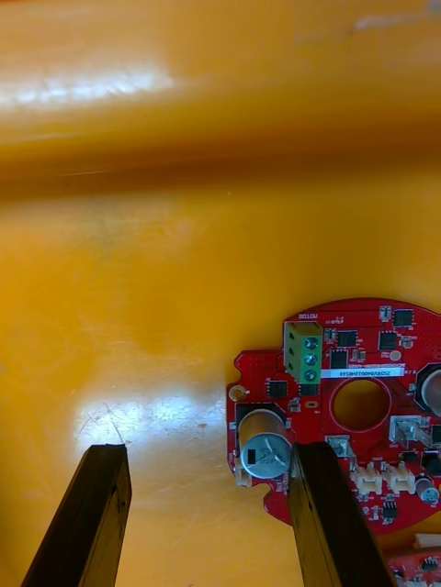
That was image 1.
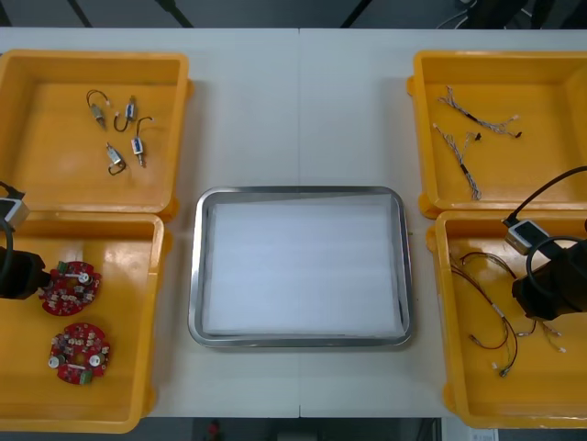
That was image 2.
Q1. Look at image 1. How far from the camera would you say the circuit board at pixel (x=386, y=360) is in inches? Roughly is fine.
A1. Close to 5 inches.

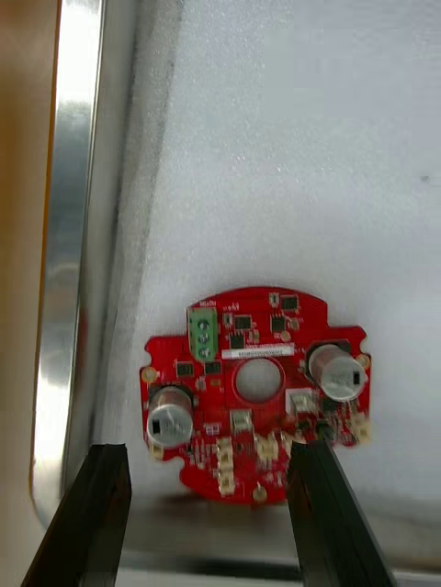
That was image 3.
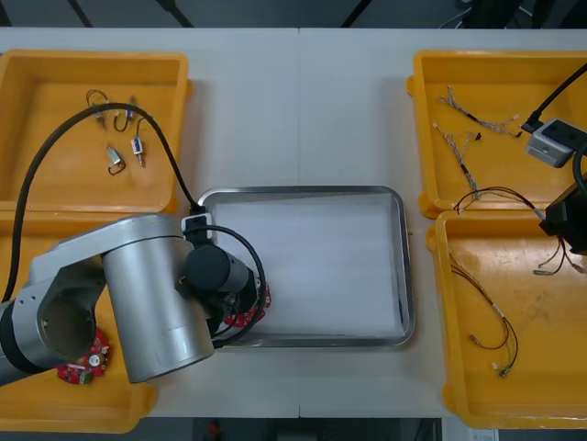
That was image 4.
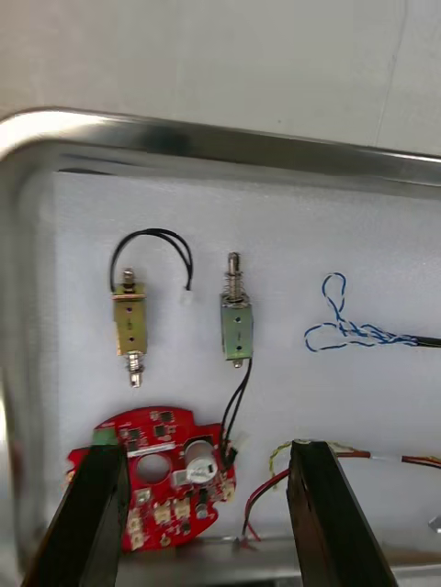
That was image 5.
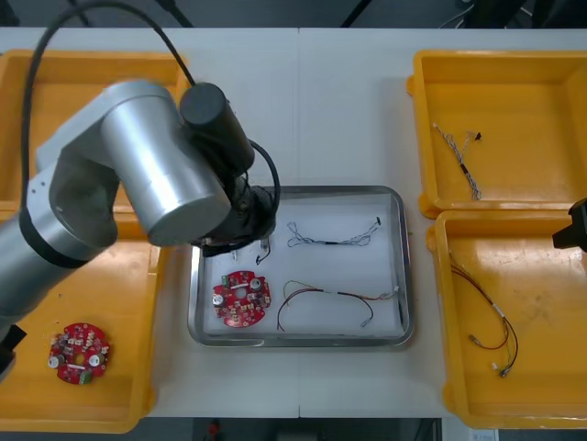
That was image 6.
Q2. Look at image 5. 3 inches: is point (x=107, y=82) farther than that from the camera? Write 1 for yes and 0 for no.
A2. 1

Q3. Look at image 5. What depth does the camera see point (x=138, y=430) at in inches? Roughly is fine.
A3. It's 8 inches away.

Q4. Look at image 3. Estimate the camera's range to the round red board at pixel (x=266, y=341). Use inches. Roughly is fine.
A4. Approximately 5 inches.

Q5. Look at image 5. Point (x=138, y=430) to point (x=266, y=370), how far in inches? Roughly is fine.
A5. That's roughly 3 inches.

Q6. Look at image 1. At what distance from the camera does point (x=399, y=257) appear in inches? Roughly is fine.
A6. 4 inches from the camera.

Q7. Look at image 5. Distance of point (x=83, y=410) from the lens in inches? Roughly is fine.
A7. 7 inches.

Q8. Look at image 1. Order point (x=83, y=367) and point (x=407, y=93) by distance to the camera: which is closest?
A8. Point (x=407, y=93) sits closer.

